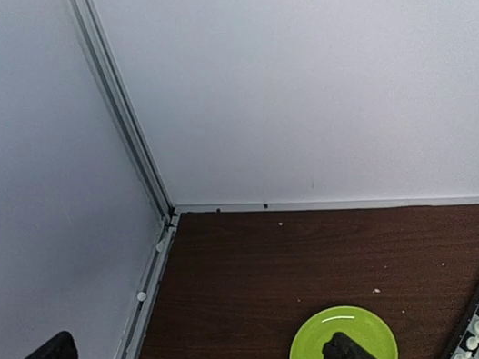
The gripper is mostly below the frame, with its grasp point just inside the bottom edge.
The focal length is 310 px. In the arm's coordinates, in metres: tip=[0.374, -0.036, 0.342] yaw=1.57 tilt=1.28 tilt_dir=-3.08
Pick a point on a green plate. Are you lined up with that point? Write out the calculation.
Green plate: at (358, 323)
Where the gripper would land if it went straight down: below the picture
Error right in the picture ≈ 0.160 m
Error up in the picture ≈ 0.126 m
Picture right, in the arm's axes = (cos(yaw), sin(yaw)) = (cos(1.57), sin(1.57)) = (0.001, 1.000)
Picture up, in the arm's axes = (-sin(yaw), cos(yaw)) = (-1.000, 0.001)
Move = error right × picture right + error up × picture up = 0.160 × (0.001, 1.000) + 0.126 × (-1.000, 0.001) = (-0.126, 0.160) m
Goal = tip + move = (0.374, -0.036) + (-0.126, 0.160) = (0.248, 0.124) m
Length of the move = √((-0.126)² + 0.160²) = 0.204 m
Lined up (within 0.02 m)? 0.204 ≥ 0.02, so no
